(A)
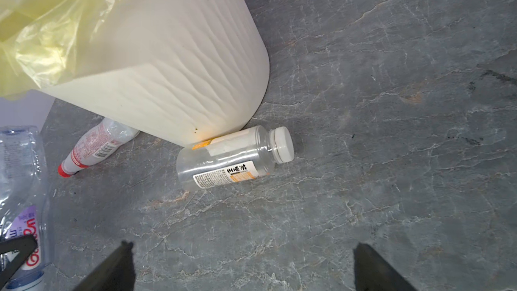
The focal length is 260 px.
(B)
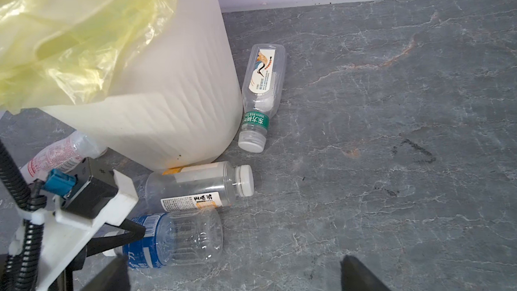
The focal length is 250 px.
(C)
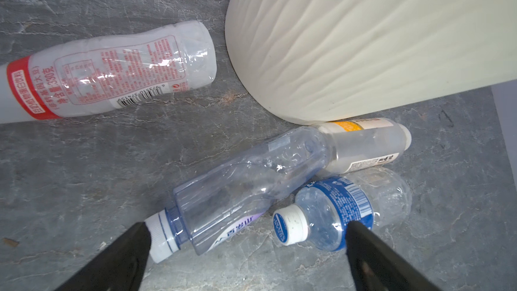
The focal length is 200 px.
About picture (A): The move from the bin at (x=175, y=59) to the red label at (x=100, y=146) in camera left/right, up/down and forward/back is 0.18 metres left, 0.10 metres down and 0.21 metres forward.
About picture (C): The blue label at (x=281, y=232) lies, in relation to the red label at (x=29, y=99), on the right side of it in the image.
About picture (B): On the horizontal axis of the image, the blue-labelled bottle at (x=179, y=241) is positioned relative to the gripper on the left.
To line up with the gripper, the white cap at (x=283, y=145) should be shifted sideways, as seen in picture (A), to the left.
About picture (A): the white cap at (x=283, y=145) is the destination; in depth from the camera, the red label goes closer
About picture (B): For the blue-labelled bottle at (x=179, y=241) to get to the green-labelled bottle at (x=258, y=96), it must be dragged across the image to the right.
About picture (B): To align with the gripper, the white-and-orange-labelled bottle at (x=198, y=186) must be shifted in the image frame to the right.
